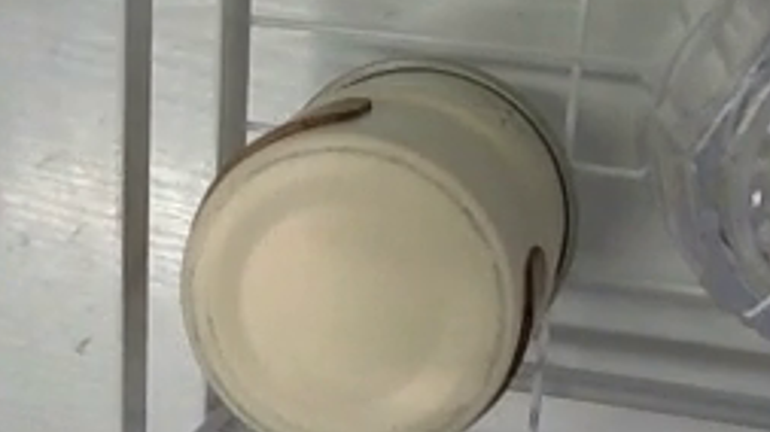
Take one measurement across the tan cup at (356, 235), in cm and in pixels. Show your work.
Physical span ≈ 6.5 cm
Edges: (266, 134), (500, 398)
Span in pixels = √((500 − 266)² + (398 − 134)²) = 353 px
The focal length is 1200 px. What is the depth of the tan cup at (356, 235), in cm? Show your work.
Distance from the camera = focal length × physical span / span in pixels = 1200 × 6.5 / 353 = 22.1 cm
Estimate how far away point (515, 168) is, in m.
0.243
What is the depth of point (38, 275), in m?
0.374
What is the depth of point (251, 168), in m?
0.221
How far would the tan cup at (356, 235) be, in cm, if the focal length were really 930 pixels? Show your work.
Distance from the camera = focal length × physical span / span in pixels = 930 × 6.5 / 353 = 17.1 cm
